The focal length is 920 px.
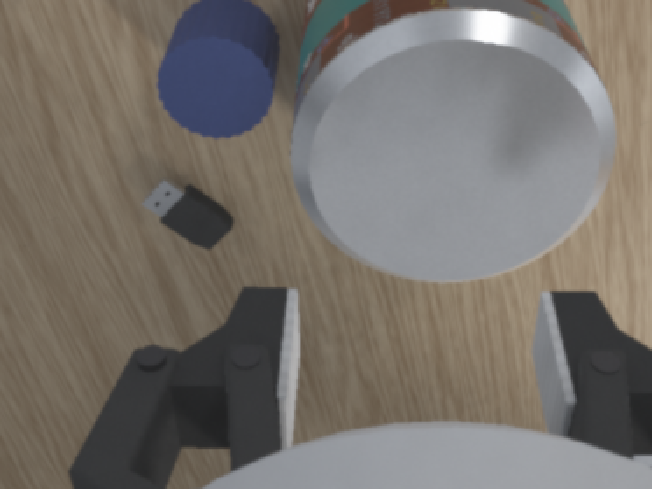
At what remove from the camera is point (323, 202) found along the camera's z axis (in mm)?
189

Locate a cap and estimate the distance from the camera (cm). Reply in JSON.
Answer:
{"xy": [219, 67], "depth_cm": 27.1}

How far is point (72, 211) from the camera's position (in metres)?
0.345

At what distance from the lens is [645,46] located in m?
0.297

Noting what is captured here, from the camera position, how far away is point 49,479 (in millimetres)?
443

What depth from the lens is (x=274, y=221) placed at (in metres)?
0.346

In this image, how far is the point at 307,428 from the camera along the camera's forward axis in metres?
0.417

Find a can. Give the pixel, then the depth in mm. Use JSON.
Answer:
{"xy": [442, 77], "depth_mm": 170}

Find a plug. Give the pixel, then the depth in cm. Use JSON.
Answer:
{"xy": [190, 212], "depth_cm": 33.4}

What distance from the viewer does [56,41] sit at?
30.1cm
